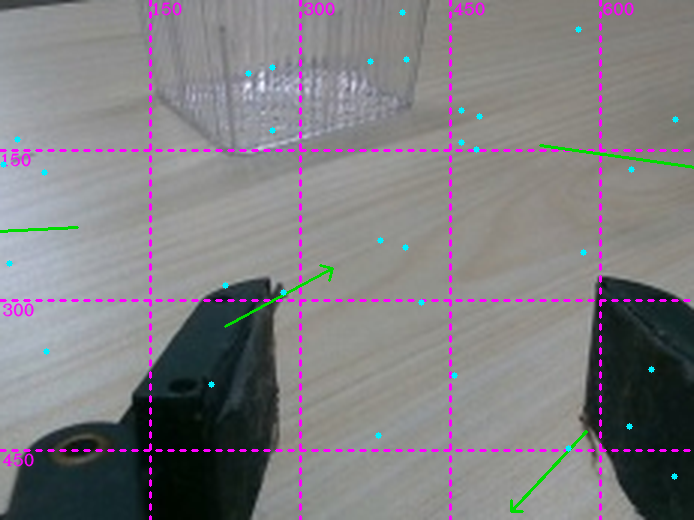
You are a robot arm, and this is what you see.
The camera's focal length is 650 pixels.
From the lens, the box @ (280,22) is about 24.9 cm away.
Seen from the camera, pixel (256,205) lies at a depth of 24.3 cm.
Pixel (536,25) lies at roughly 43.3 cm from the camera.
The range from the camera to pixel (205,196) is 24.7 cm.
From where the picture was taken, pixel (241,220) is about 23.4 cm away.
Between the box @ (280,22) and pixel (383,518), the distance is 18.4 cm.
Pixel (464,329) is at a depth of 19.2 cm.
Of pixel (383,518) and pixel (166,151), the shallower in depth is pixel (383,518).
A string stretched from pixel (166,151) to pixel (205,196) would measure 4.1 cm.
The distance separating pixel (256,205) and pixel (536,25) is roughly 28.3 cm.
